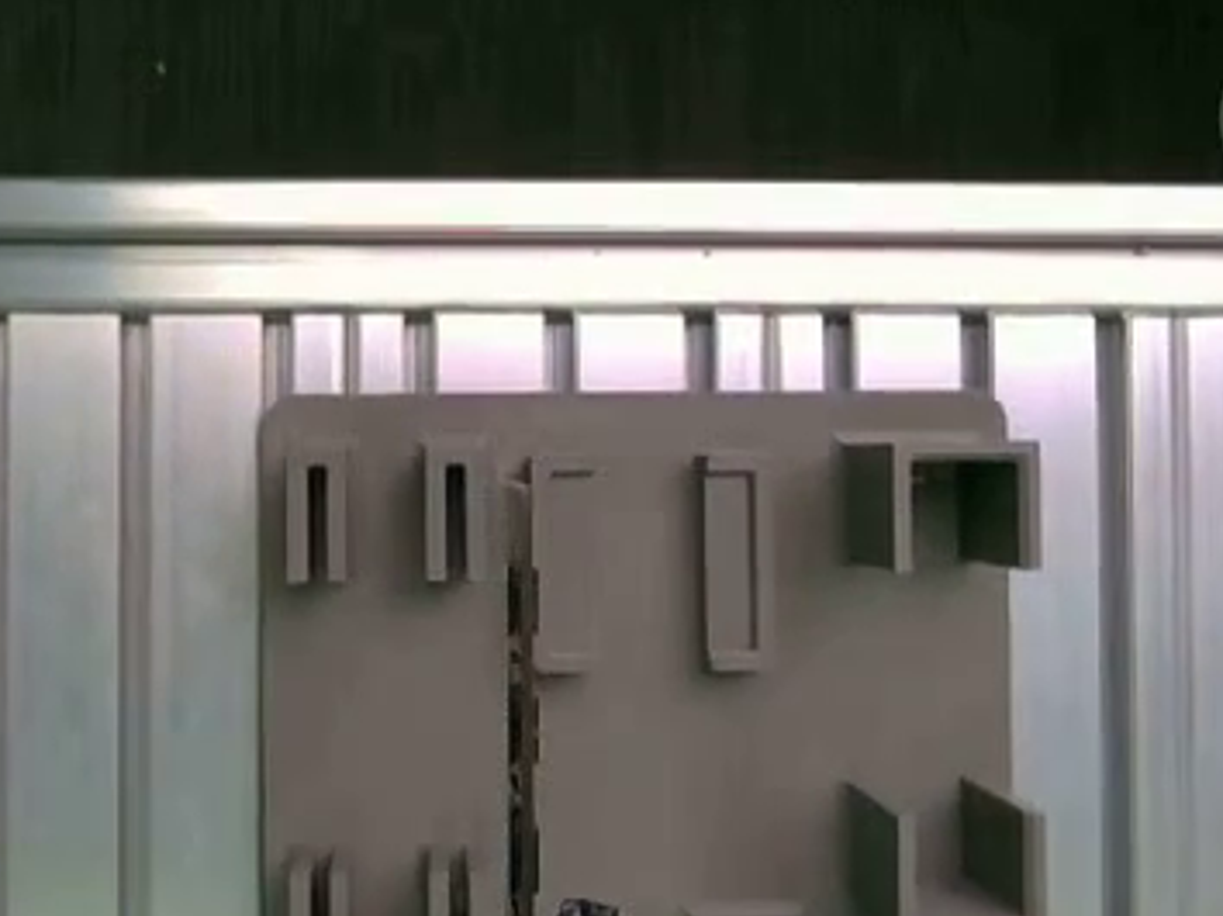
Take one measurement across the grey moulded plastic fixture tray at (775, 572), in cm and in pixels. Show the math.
Real size ≈ 20.7 cm
Opposite edges: (265, 758), (1012, 754)
Apparent size = √((1012 - 265)² + (758 - 754)²) = 747 px
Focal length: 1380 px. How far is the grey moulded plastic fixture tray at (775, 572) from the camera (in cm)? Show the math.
Distance from the camera = focal length × real size / apparent size = 1380 × 20.7 / 747 = 38.2 cm
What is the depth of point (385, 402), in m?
0.378
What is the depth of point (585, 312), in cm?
38.8
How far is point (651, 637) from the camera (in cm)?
37.7
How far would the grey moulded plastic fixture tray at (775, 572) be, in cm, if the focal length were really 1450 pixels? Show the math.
Distance from the camera = focal length × real size / apparent size = 1450 × 20.7 / 747 = 40.2 cm
